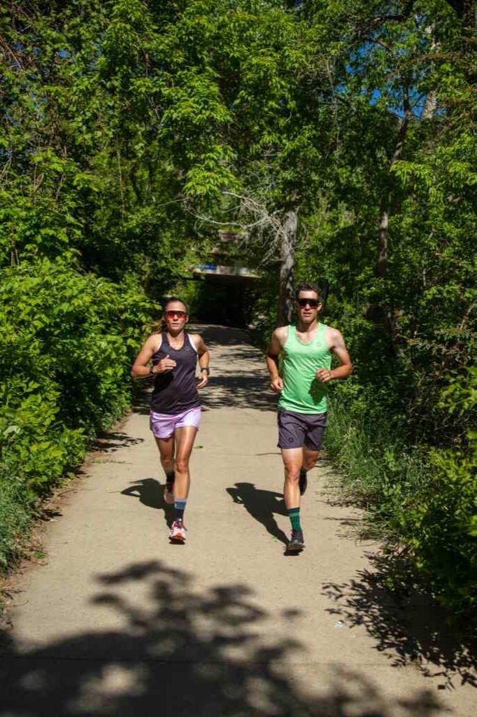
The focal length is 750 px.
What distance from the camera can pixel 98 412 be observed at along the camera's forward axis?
932 centimetres

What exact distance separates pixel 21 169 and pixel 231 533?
20.5ft

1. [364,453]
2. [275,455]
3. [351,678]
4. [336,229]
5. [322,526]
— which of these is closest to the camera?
[351,678]

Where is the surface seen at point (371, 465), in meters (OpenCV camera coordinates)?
(1.31, 1.05, 7.36)

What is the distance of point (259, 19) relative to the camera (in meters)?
11.8

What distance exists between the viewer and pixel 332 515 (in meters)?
6.59

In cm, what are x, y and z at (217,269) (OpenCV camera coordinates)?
(-138, -592, 4991)

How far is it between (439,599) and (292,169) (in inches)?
385

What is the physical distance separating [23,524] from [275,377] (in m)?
2.18

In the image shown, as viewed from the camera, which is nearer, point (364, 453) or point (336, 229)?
point (364, 453)

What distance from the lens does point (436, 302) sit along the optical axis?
7918 mm

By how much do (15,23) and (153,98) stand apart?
8.56ft

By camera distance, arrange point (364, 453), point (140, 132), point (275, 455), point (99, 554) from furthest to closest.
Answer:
point (140, 132), point (275, 455), point (364, 453), point (99, 554)

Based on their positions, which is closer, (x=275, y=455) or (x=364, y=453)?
(x=364, y=453)

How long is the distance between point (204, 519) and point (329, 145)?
7845 mm

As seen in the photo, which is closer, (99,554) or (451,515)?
(451,515)

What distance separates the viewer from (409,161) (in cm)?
1239

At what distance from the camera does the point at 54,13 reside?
1152 cm

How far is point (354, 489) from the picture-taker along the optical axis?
7.19 meters

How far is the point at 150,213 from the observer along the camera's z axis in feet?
45.8

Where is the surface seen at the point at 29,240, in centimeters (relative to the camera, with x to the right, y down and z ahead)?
(-242, -136, 863)

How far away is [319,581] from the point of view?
16.3ft

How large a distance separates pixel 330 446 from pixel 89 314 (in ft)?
11.2
